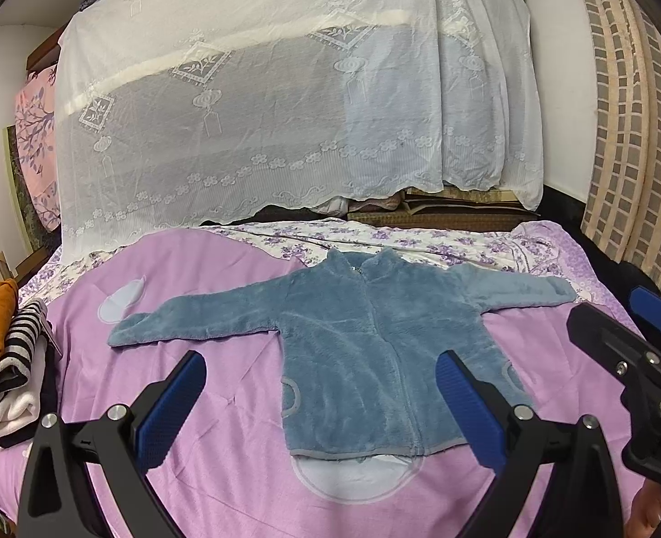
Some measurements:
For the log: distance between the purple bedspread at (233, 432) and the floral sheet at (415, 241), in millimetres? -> 571
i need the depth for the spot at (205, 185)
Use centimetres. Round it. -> 83
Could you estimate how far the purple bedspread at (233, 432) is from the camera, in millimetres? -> 280
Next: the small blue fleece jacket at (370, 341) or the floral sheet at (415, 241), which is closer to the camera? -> small blue fleece jacket
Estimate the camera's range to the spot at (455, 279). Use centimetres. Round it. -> 52
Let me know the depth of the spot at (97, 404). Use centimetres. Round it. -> 26
